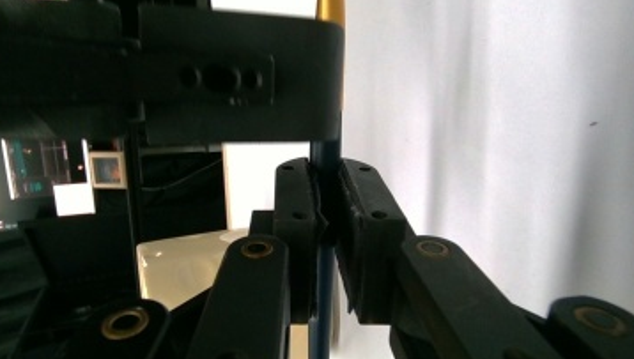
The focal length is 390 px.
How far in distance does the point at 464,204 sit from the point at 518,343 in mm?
105

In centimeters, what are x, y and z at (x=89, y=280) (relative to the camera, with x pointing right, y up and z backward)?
(-104.0, -46.1, -168.8)

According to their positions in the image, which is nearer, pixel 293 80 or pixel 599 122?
pixel 293 80

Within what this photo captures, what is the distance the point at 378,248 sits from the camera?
8.0 cm

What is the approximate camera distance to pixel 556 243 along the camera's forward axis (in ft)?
0.40

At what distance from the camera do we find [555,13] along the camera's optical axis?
118 millimetres

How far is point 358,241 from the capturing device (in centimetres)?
8.0

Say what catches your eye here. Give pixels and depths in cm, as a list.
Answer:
- blue shaft (321,342): 11.3 cm

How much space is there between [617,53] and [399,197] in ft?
0.33

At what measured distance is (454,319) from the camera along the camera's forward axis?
0.06 meters

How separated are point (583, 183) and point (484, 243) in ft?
0.14

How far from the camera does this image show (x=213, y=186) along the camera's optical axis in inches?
84.20

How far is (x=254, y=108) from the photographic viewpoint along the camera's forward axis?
75 millimetres

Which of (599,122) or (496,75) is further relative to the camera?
(496,75)

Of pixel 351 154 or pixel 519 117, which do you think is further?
pixel 351 154

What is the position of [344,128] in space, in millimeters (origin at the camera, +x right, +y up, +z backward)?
(16, 29, -224)

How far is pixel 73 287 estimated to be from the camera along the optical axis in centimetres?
167.1

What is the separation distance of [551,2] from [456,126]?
5.0 centimetres
